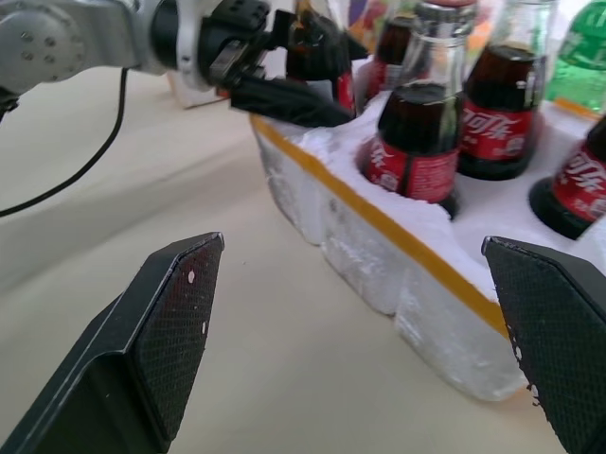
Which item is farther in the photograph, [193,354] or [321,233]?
[321,233]

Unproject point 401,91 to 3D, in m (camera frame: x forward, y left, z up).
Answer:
(0.193, -0.054, 0.070)

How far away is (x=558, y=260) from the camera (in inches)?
3.01

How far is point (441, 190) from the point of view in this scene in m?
0.222

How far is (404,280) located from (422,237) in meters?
0.039

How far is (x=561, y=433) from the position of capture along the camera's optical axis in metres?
0.069

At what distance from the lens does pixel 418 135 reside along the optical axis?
0.196 meters

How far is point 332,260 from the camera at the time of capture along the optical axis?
28.6cm

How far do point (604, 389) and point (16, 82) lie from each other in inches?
12.89

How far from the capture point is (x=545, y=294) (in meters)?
0.076

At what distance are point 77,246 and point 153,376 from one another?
325mm

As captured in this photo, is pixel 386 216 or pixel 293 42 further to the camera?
pixel 293 42

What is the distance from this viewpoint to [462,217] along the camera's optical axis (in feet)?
0.747

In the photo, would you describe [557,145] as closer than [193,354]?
No

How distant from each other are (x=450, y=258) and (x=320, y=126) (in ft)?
0.426

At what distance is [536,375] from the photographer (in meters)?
0.078

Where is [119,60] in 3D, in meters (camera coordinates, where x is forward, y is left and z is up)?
(0.258, 0.126, 0.117)

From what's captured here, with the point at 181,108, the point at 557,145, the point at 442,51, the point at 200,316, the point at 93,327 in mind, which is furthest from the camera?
the point at 181,108

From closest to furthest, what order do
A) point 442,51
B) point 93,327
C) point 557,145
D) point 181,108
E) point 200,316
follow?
point 93,327 → point 200,316 → point 442,51 → point 557,145 → point 181,108

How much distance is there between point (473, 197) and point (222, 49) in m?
0.187

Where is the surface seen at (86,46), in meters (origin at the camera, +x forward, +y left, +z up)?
(0.247, 0.143, 0.121)

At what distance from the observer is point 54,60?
0.241 metres

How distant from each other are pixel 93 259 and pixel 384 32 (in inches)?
11.96
